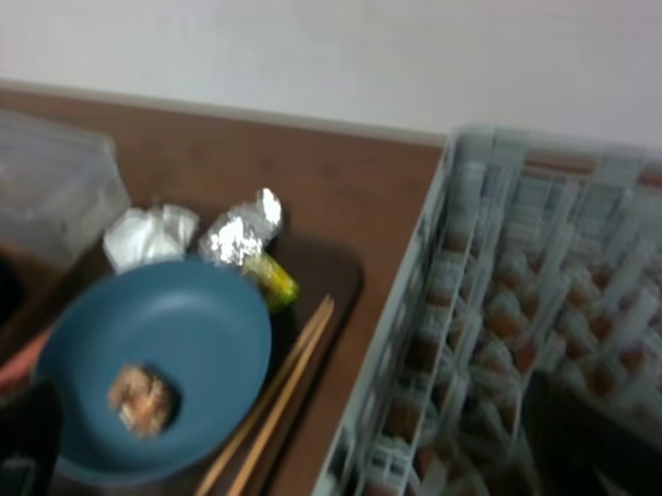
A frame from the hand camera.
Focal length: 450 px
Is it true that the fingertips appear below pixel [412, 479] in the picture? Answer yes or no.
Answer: no
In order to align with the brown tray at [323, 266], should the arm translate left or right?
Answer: right
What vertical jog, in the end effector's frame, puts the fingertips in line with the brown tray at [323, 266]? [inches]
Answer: down 6 inches
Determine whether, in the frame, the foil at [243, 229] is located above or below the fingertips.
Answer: above
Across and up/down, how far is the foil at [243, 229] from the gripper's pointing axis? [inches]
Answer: left 2 inches, then down 4 inches
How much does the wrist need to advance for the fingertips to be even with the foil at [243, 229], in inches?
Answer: approximately 15 inches
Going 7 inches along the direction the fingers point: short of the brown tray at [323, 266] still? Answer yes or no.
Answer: yes
